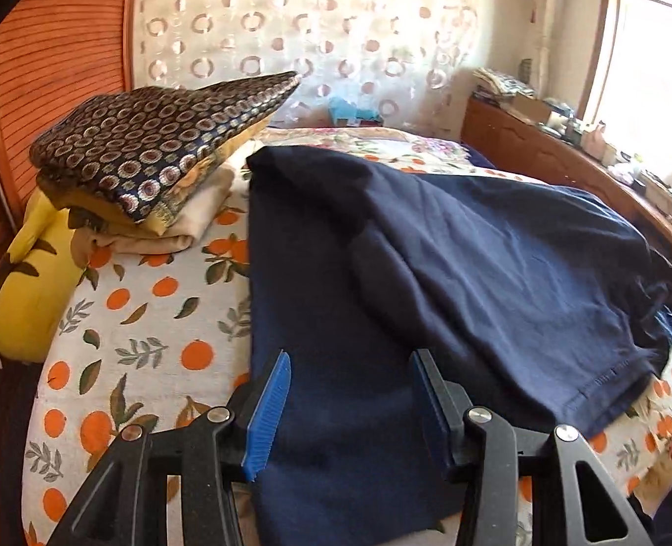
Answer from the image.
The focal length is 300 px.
est. distance the navy garment at (407, 268) to the point at (241, 319) (mm):
104
est. distance the point at (416, 518) to the point at (201, 302) (mm):
173
est. distance the point at (309, 84) to the point at (311, 465) (mm):
2085
est. distance the point at (325, 267) to the point at (143, 354) (mm):
132
the navy garment at (407, 268) depth value (mm):
177
the point at (201, 302)-the point at (143, 354) closer to camera:
point at (143, 354)
